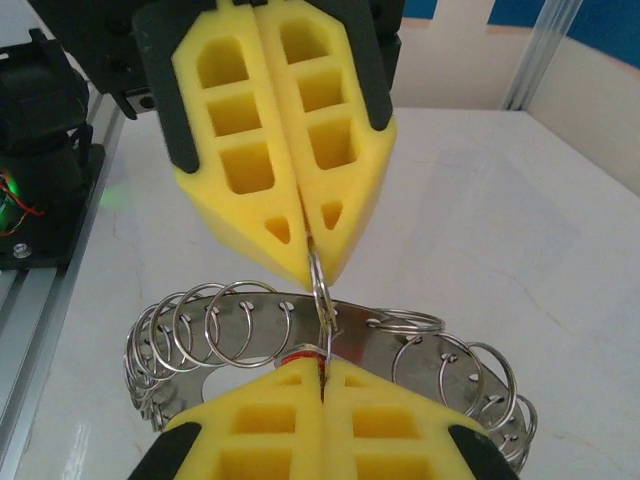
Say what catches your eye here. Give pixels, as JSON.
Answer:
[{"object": "keyring", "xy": [262, 334]}]

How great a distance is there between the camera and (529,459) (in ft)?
0.863

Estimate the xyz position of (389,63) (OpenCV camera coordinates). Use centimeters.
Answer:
(2.5, -6.3, 13.9)

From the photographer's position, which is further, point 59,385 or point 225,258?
point 225,258

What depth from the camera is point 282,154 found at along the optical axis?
8.5 cm

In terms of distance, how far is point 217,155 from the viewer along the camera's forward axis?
8.4cm

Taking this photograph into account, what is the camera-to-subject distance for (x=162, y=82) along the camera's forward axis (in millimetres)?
84

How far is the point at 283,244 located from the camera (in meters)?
0.086

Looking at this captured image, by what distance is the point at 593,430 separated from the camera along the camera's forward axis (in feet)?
0.934

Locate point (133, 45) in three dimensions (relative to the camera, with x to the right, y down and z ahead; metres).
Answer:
(-0.052, -0.054, 0.109)

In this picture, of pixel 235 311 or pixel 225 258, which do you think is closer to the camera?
pixel 235 311

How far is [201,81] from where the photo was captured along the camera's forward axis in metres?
0.085

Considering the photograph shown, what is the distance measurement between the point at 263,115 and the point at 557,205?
0.536 meters

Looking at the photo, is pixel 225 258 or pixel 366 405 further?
pixel 225 258

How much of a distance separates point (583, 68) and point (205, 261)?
2.348 ft

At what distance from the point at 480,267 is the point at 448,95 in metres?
0.484

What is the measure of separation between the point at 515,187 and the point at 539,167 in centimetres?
9.0

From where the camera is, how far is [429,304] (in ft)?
1.166
